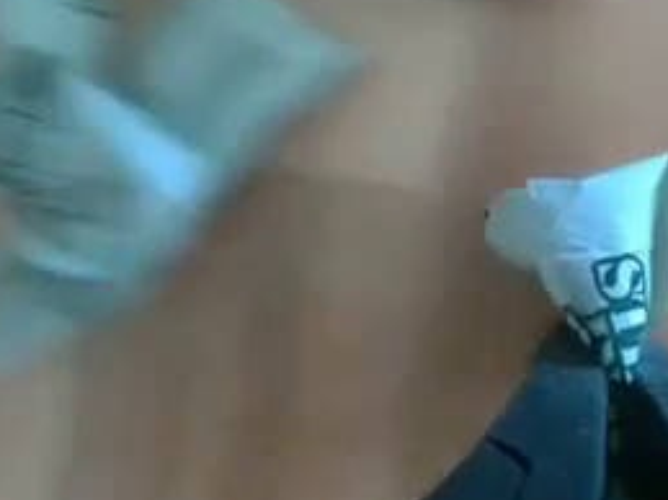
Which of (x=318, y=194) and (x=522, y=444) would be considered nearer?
(x=522, y=444)

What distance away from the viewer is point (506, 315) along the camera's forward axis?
4.11 inches

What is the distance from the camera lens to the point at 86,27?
0.370 feet

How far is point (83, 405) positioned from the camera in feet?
0.385

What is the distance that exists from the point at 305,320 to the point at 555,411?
0.040 m

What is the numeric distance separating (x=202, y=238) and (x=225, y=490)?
0.106 ft

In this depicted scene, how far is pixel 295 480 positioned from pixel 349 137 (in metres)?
0.044

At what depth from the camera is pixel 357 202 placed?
4.26 inches

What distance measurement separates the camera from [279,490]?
0.369 ft

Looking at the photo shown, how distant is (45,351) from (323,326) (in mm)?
36

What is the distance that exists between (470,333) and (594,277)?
0.066ft

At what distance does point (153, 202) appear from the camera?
10.7cm

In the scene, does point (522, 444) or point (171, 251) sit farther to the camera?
point (171, 251)

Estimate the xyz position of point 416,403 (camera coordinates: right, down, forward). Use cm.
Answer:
(1.1, 1.9, 10.8)

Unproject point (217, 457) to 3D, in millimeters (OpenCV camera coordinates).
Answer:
(-14, 26, 114)

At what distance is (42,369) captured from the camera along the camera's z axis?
0.388 ft

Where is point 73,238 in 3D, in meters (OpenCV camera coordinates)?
(-0.030, -0.002, 0.111)

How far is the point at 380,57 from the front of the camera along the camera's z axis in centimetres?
10.6

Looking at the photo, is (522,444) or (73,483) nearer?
(522,444)

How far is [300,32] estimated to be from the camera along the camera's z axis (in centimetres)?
10.8

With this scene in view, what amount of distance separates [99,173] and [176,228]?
0.035ft
